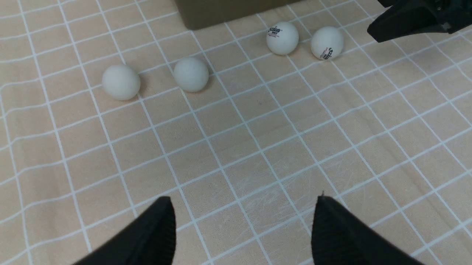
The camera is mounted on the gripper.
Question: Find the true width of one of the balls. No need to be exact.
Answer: 4 centimeters.

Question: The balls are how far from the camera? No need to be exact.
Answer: 36 centimeters.

